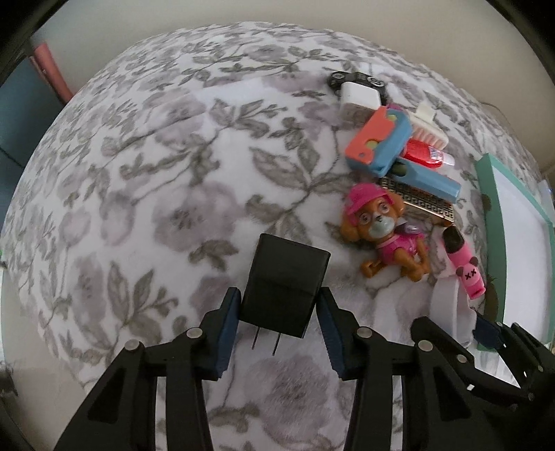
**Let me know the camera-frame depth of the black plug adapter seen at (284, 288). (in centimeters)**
11.3 cm.

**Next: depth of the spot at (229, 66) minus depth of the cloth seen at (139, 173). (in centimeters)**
5.2 cm.

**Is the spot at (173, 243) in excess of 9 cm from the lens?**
Yes.

